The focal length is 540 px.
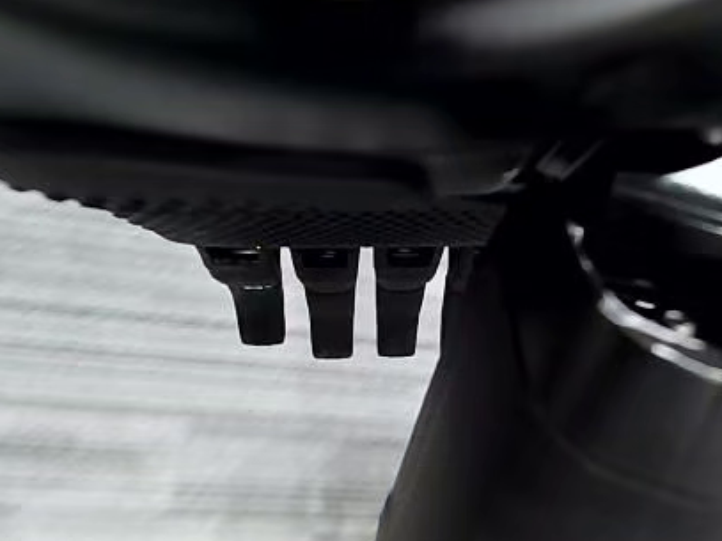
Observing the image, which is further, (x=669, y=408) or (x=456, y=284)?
(x=456, y=284)

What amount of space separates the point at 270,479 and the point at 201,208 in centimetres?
55.8

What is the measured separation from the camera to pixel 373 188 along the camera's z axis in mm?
68

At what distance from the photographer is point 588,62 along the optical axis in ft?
0.168

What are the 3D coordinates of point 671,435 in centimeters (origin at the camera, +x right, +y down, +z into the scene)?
(3.2, 1.7, 5.3)

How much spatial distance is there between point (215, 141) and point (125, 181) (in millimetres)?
16

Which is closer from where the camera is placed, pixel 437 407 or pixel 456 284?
pixel 437 407

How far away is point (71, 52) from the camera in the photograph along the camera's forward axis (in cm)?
5.5

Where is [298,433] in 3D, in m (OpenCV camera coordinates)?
(-0.070, 0.185, 0.602)

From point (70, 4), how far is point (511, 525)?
0.245 ft

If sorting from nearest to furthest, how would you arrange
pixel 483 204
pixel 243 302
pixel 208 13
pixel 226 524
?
1. pixel 208 13
2. pixel 483 204
3. pixel 243 302
4. pixel 226 524

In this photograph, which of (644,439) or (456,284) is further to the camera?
(456,284)

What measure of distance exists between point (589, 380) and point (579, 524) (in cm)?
1.8

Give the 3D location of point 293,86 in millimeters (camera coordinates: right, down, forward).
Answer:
(-7, -18, 56)

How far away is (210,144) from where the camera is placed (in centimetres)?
6.2

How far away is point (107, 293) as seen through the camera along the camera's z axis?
62.7 centimetres

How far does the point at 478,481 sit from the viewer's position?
7.0 cm

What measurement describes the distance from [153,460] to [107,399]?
0.083m

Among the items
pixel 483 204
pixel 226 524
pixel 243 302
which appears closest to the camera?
pixel 483 204

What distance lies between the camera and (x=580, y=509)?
0.060 meters

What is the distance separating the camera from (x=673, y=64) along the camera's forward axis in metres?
0.051

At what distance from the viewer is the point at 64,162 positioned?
0.211 ft

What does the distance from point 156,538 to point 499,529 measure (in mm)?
582
